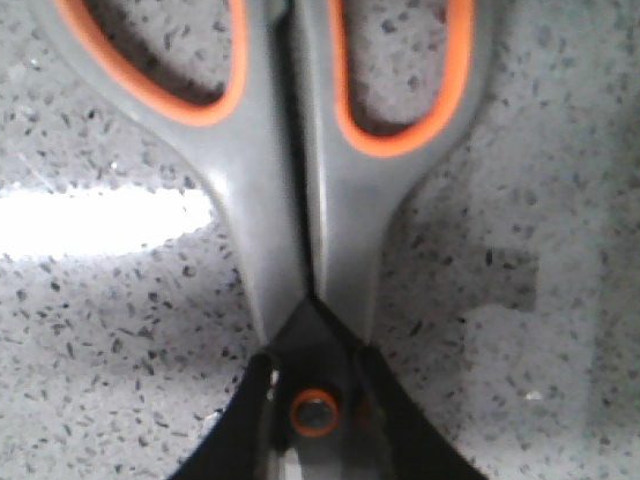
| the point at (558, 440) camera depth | 5.3 inches |
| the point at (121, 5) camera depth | 4.0 inches |
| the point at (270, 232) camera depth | 4.1 inches |
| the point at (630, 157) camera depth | 4.6 inches |
